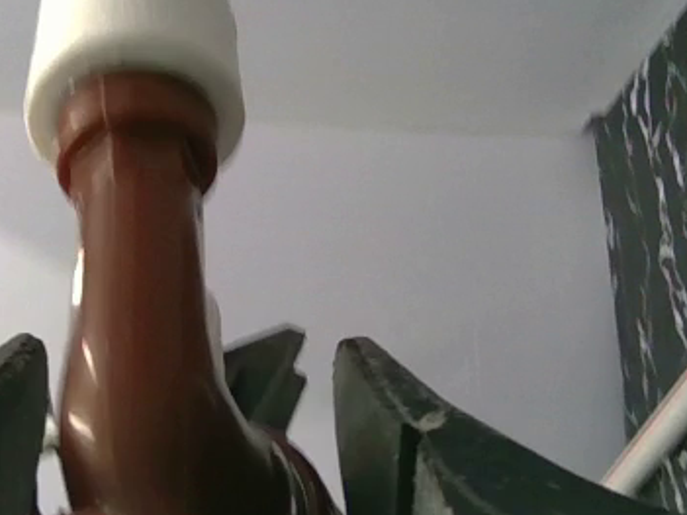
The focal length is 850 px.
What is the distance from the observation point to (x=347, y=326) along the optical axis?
89.3 cm

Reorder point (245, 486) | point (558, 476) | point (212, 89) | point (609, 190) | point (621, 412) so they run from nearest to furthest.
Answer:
point (558, 476) < point (245, 486) < point (212, 89) < point (621, 412) < point (609, 190)

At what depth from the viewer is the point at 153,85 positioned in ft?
0.421

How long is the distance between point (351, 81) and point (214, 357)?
31.54 inches

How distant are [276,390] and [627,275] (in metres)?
0.507

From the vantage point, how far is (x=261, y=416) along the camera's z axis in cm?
40.9

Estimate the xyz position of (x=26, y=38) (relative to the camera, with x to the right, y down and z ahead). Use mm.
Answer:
(-316, -219, 810)

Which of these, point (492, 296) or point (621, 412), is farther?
point (492, 296)

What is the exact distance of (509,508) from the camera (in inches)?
2.99

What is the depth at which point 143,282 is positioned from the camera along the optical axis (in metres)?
0.112

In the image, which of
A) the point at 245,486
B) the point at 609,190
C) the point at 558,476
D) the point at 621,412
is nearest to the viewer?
the point at 558,476

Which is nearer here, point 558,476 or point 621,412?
point 558,476

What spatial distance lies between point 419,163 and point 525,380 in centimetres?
26.1

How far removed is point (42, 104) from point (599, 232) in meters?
0.836

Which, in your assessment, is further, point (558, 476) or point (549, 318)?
point (549, 318)

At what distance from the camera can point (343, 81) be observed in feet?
2.921

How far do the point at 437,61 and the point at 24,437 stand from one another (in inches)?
30.83

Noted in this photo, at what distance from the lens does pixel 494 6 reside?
0.785m

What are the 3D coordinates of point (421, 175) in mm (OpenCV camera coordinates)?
(83, -91, 962)

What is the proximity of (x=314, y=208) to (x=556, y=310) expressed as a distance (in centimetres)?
27.8

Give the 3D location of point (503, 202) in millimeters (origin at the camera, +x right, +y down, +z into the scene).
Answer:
(172, -60, 964)

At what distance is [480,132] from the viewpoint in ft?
3.220

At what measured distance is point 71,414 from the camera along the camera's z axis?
0.103 m
